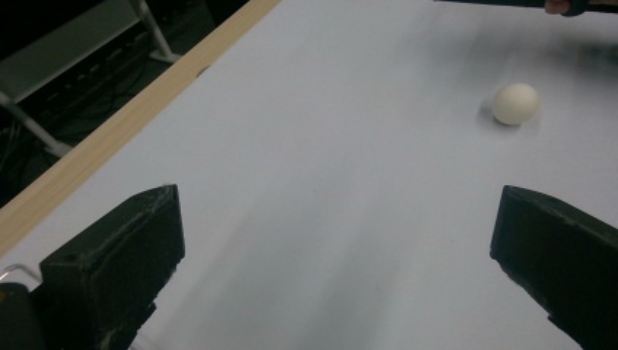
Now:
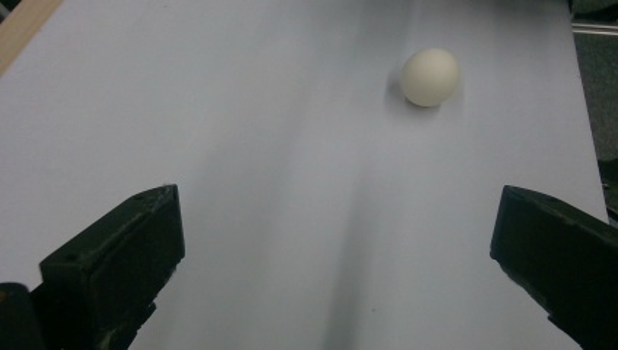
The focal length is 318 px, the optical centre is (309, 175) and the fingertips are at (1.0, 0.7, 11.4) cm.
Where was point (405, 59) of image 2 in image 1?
[497, 90]
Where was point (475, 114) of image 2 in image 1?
[548, 136]
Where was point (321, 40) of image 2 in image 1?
[432, 73]
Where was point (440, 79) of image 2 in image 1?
[523, 104]
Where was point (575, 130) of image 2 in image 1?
out of view
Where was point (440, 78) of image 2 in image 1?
[523, 103]
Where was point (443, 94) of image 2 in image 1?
[524, 115]
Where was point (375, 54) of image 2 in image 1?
[472, 88]
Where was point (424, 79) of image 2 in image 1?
[509, 104]
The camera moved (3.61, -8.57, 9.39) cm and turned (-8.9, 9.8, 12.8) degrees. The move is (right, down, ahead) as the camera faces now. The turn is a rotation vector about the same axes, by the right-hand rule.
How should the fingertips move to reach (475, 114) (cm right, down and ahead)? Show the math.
In image 1: (548, 136)
Lens distortion: small
Corrected for the turn = (548, 136) rotated by (8.9, -9.8, -12.8) degrees = (462, 48)
Shift in y = 48 - 114 = -66 px
Pixels from centre = 48 - 175 = -127 px
Depth = (focal length * move down - pixels from centre * move ahead) / shift = (318 * (-8.57) - (-127) * 9.39) / (-66) = (-2725.26 - (-1192.53)) / (-66) = -1532.73 / (-66) = 23.2 cm
Right of the camera = (x - centre x) * depth / focal length = (475 - 309) * 23.2 / 318 = 12.1 cm
Down from the camera = (y - centre y) * depth / focal length = (114 - 175) * 23.2 / 318 = -4.5 cm
Offset = (right, down, depth) - fingertips = (12.1, -4.5, 23.2) - (1.0, 0.7, 11.4) = (11.1, -5.2, 11.8) cm
If I closed now, would that point be between the fingertips? no
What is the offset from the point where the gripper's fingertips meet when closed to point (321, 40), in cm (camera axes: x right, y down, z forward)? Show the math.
In image 1: (432, 73)
Lens distortion: small
Corrected for the turn = (432, 73) rotated by (8.9, -9.8, -12.8) degrees = (348, 2)
Shift in y = 2 - 40 = -38 px
Pixels from centre = 2 - 175 = -173 px
Depth = (focal length * move down - pixels from centre * move ahead) / shift = (318 * (-8.57) - (-173) * 9.39) / (-38) = (-2725.26 - (-1624.47)) / (-38) = -1100.79 / (-38) = 29.0 cm
Right of the camera = (x - centre x) * depth / focal length = (321 - 309) * 29.0 / 318 = 1.1 cm
Down from the camera = (y - centre y) * depth / focal length = (40 - 175) * 29.0 / 318 = -12.3 cm
Offset = (right, down, depth) - fingertips = (1.1, -12.3, 29.0) - (1.0, 0.7, 11.4) = (0.1, -13.0, 17.6) cm
If I closed now, would that point be between the fingertips? no
